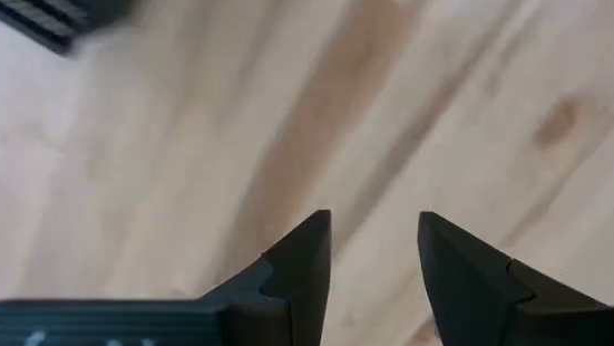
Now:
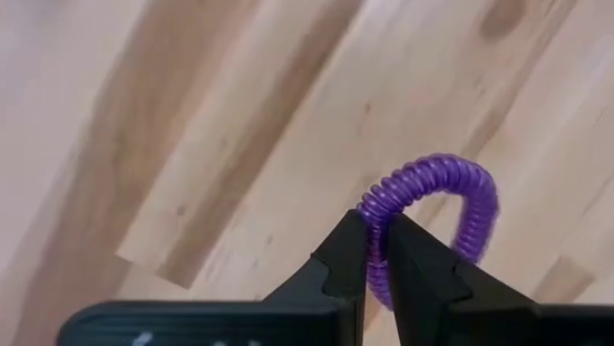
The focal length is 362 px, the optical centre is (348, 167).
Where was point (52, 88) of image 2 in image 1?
[222, 179]
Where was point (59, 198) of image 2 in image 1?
[224, 246]
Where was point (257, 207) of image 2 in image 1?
[353, 259]
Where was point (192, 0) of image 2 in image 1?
[313, 122]
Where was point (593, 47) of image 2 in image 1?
out of view
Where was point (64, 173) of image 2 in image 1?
[227, 231]
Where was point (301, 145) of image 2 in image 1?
[387, 220]
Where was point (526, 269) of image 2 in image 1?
hidden
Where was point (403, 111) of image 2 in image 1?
[466, 198]
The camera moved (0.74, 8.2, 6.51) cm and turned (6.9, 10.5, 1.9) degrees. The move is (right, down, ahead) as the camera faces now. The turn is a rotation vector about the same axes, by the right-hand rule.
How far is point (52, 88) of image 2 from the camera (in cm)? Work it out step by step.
In image 1: (222, 179)
Lens distortion: small
Corrected for the turn = (222, 179) rotated by (-6.9, -10.5, -1.9) degrees = (141, 232)
Shift in y = 232 − 88 = 144 px
Pixels from centre = 232 − 167 = 65 px
Depth = (focal length × move down − pixels from centre × move ahead) ÷ shift = (362 × 8.2 − 65 × 6.51) ÷ 144 = (2968.4 − 423.15) ÷ 144 = 2545.25 ÷ 144 = 17.7 cm
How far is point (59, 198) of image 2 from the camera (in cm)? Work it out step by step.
In image 1: (224, 246)
Lens distortion: small
Corrected for the turn = (224, 246) rotated by (-6.9, -10.5, -1.9) degrees = (141, 308)
Shift in y = 308 − 198 = 110 px
Pixels from centre = 308 − 167 = 141 px
Depth = (focal length × move down − pixels from centre × move ahead) ÷ shift = (362 × 8.2 − 141 × 6.51) ÷ 110 = (2968.4 − 917.91) ÷ 110 = 2050.49 ÷ 110 = 18.6 cm
